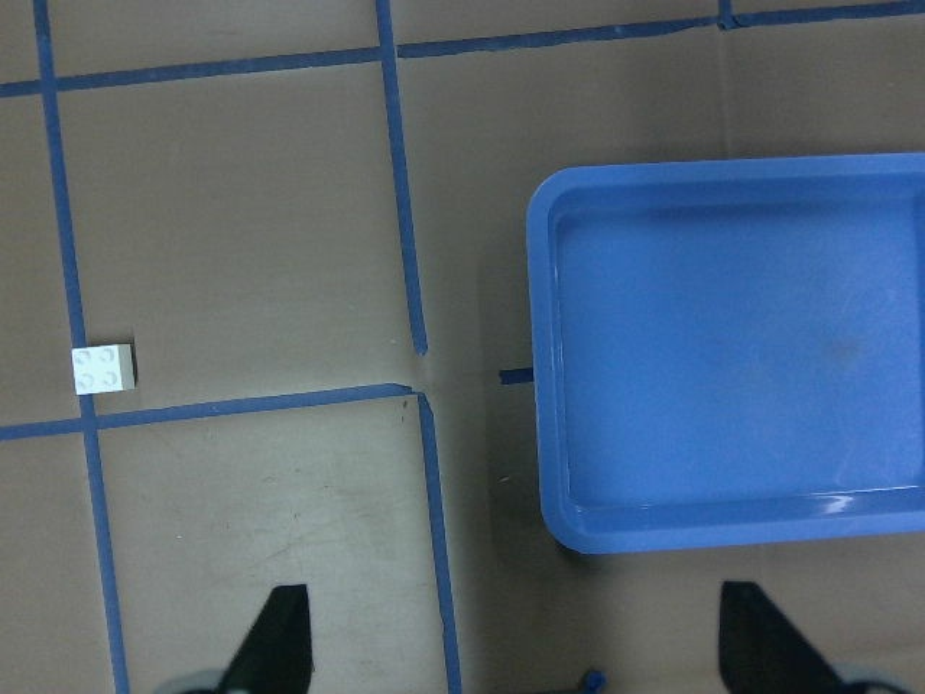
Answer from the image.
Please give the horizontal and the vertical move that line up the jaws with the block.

Left: 27.0 centimetres, then up: 1.0 centimetres

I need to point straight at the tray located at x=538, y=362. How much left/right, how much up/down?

Right: 3.6 centimetres, then up: 1.7 centimetres

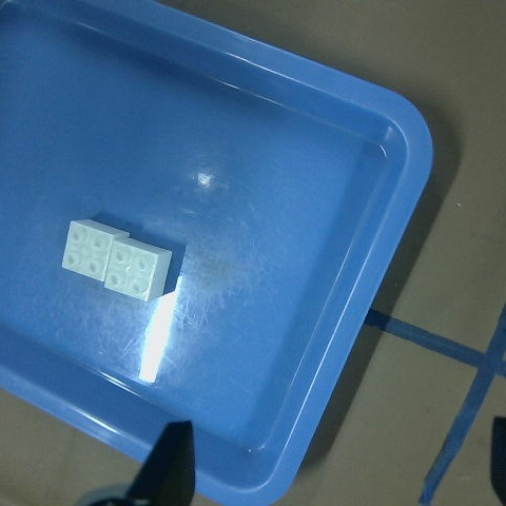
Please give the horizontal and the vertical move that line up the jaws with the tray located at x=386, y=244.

Right: 3.2 centimetres, then up: 5.4 centimetres

